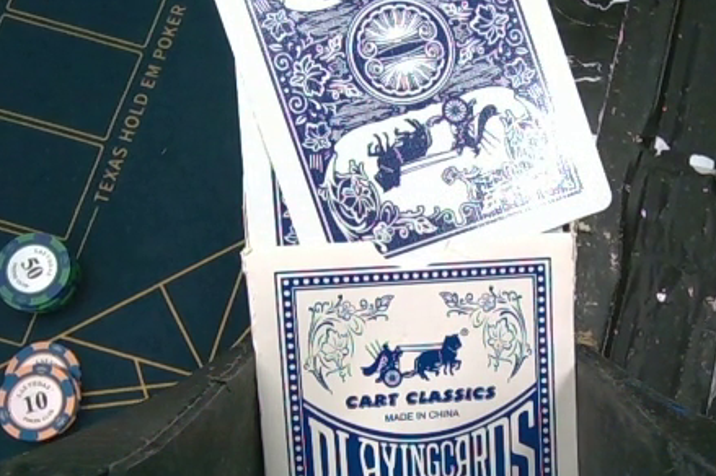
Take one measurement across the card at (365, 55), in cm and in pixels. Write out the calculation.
Actual span ~ 6.1 cm
Edges: (248, 93), (541, 0)
Apparent span = sqrt((541 - 248)**2 + (93 - 0)**2) = 307 px
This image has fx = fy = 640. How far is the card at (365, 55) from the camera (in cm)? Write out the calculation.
Depth = focal length * actual span / apparent span = 640 * 6.1 / 307 = 12.7 cm
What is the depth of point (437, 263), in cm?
12.5
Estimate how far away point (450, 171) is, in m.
0.125
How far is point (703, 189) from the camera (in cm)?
39.9
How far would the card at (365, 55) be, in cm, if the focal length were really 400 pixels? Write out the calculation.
Depth = focal length * actual span / apparent span = 400 * 6.1 / 307 = 7.9 cm
